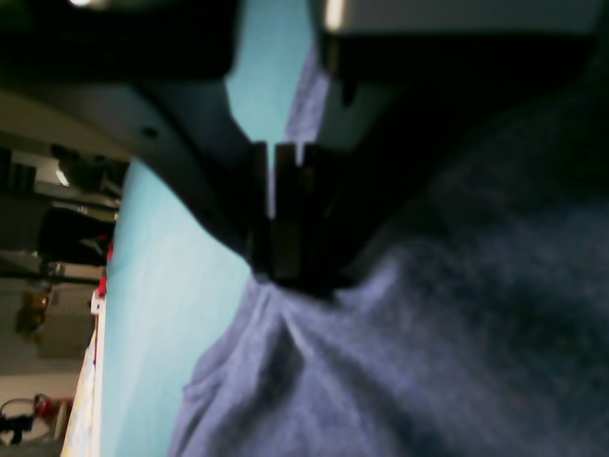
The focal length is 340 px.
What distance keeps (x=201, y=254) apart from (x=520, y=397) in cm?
23.6

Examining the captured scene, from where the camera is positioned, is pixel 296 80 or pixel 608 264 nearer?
pixel 608 264

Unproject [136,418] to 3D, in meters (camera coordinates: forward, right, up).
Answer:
(0.371, -0.188, -0.212)

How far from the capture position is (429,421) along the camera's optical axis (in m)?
0.101

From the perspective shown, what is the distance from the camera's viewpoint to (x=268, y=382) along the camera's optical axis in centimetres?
15.4

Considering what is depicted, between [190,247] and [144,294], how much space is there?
19.1 centimetres

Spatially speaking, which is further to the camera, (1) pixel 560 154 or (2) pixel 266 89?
(2) pixel 266 89

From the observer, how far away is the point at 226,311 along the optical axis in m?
0.220

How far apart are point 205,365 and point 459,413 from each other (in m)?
0.156

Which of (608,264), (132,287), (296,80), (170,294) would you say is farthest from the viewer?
(132,287)

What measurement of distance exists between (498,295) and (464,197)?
0.031 meters

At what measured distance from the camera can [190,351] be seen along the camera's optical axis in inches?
10.45

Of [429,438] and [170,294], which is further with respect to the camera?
[170,294]

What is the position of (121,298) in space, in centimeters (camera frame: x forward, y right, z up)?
(59.1, -32.9, -12.5)

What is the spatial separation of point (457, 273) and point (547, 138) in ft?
0.139

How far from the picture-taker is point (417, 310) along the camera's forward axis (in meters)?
0.110

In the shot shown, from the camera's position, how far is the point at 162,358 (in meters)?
0.327

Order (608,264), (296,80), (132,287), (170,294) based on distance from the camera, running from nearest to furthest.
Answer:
(608,264) < (296,80) < (170,294) < (132,287)

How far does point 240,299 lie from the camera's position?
20.4cm

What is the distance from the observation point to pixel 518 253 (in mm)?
98

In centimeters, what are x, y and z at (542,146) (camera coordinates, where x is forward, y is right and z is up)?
(9.7, 6.3, 2.2)

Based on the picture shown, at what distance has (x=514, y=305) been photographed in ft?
0.314

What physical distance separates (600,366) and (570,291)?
1.7cm
